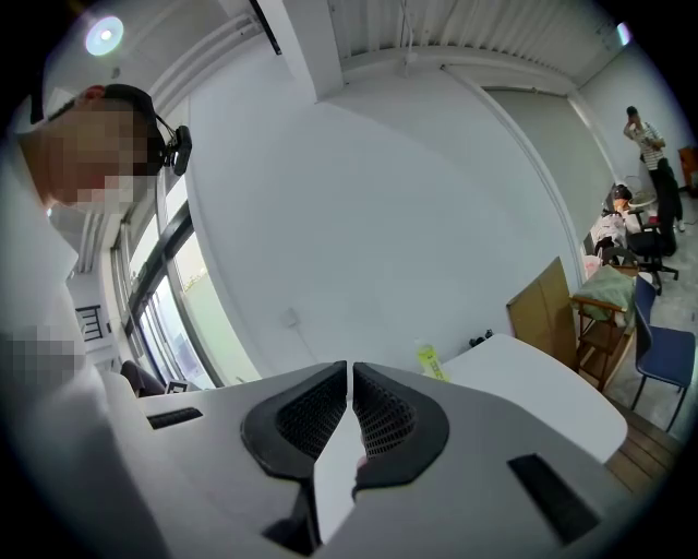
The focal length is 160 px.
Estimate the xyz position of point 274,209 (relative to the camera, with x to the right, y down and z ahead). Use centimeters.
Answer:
(-39.6, -36.0, 77.2)

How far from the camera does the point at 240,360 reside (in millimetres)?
1124

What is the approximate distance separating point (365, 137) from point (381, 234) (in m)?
0.552

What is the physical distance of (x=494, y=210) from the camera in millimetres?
672

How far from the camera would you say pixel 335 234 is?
2.467 feet

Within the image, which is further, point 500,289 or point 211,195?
point 211,195

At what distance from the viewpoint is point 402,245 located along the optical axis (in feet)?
2.388

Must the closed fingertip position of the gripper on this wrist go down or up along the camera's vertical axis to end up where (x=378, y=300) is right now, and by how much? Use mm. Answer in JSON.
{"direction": "down", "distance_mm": 50}

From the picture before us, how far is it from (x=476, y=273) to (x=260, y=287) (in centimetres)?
109.6

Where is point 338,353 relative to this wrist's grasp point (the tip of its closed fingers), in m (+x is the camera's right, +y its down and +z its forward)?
(-0.052, 0.317, 0.665)

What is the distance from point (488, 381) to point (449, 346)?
357 millimetres

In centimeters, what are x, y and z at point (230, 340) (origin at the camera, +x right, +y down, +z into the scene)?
(-97.7, 50.2, 112.3)

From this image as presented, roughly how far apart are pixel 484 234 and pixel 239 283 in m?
1.318

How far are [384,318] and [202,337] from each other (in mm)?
1629

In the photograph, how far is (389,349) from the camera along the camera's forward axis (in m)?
0.751

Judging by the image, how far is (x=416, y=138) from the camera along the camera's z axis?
69.3 centimetres

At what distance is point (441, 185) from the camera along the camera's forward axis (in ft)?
2.285

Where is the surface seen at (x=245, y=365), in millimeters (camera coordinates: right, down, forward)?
(-853, 707, 1119)

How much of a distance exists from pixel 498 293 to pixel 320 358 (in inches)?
39.01

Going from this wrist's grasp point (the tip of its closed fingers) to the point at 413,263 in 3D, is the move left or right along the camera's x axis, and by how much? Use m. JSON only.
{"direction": "right", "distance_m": 0.297}

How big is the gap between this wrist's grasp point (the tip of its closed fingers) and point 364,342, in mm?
705

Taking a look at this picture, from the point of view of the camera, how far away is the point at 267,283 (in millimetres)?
789

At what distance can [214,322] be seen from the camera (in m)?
1.141

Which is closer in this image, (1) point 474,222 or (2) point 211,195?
(1) point 474,222
